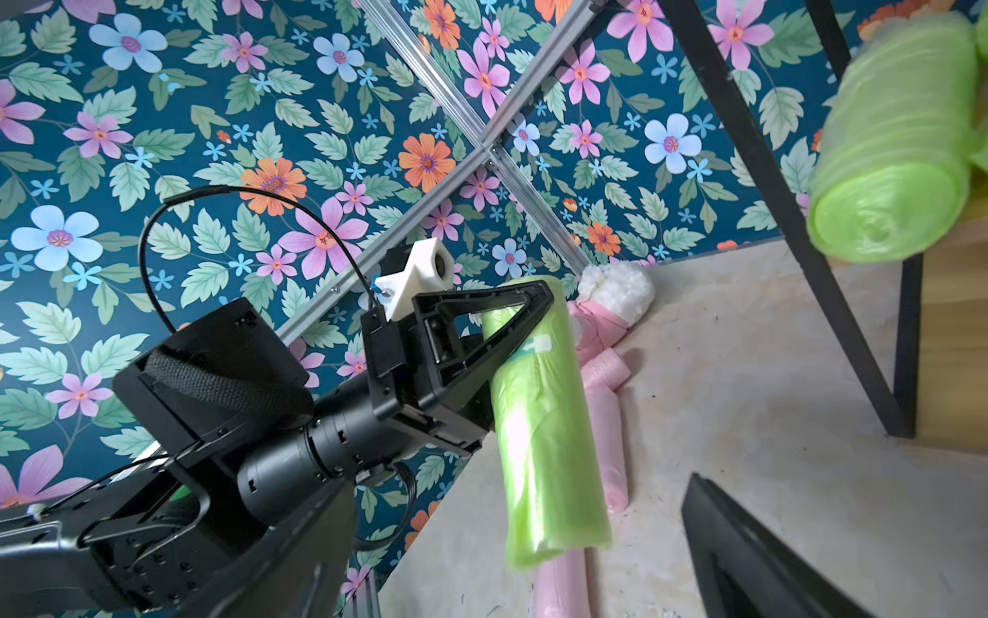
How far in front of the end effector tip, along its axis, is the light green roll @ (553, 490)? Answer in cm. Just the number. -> 3.0
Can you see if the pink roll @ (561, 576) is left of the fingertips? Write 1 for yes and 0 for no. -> 0
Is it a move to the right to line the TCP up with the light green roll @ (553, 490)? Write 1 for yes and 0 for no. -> 1
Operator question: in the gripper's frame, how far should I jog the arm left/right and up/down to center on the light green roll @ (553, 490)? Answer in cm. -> right 1.7 and down 3.7
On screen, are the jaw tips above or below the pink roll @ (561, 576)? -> above
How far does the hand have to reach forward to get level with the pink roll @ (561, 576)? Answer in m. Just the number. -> 0.114
